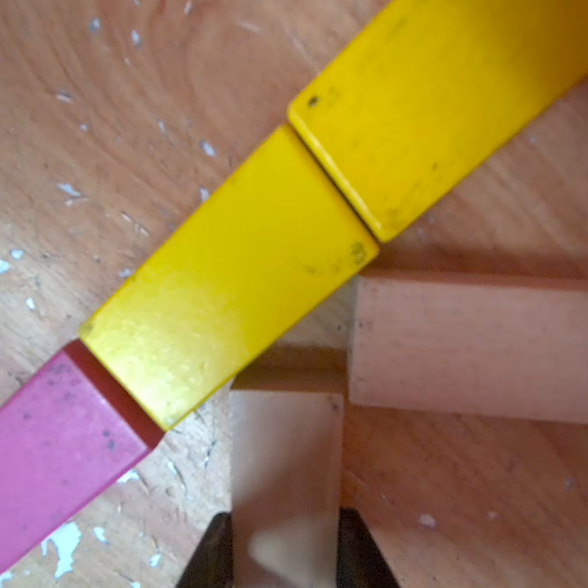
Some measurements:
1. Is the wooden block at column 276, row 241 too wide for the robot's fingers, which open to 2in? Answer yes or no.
No.
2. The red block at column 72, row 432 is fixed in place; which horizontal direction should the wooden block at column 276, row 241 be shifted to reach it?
Left.
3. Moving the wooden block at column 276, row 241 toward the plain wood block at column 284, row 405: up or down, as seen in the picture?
Down.
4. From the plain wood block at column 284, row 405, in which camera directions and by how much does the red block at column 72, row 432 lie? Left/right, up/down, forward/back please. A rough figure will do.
Left by 2in; down by 0in; forward by 0in.
